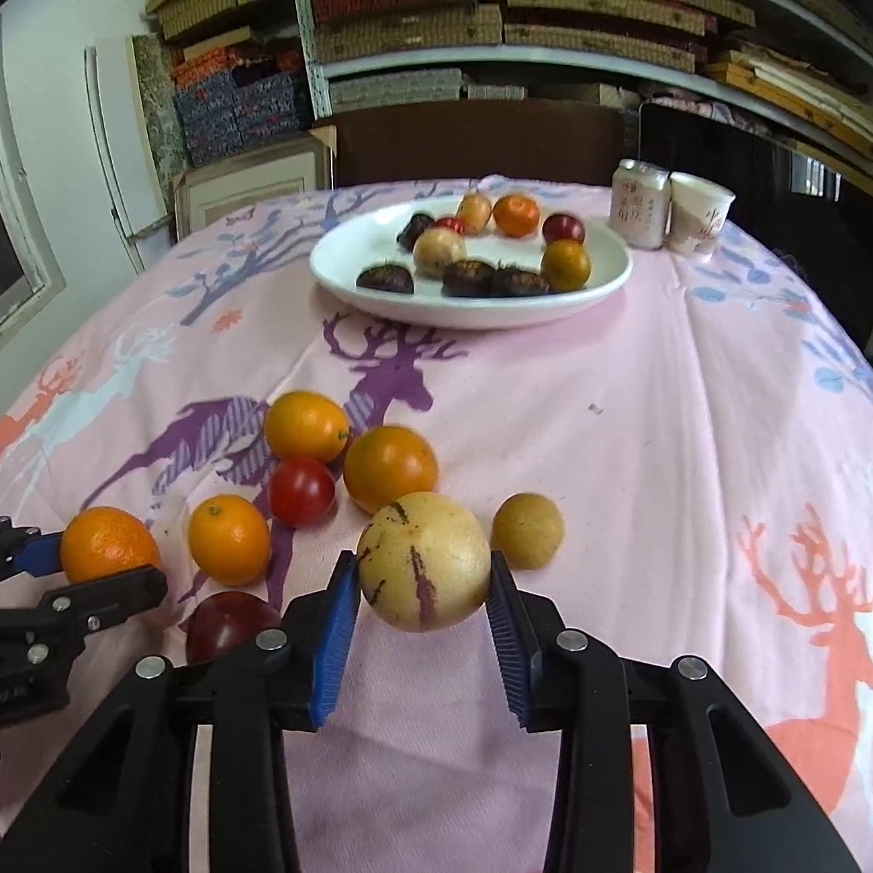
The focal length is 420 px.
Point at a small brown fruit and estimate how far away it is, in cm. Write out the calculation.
Pixel: (528, 530)
Opposite edges: (526, 570), (530, 493)
Apparent size = sqrt((530 - 526)**2 + (570 - 493)**2) = 77 px
Actual size ~ 2.8 cm
Depth = focal length * actual size / apparent size = 420 * 2.8 / 77 = 15.3 cm
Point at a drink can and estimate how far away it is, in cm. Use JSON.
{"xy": [638, 208], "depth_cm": 32.0}
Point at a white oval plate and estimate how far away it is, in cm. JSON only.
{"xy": [468, 311], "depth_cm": 22.0}
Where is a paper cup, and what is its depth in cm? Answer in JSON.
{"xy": [699, 211], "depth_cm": 28.8}
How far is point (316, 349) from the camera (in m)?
0.260
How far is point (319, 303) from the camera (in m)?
0.302
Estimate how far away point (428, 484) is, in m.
0.163
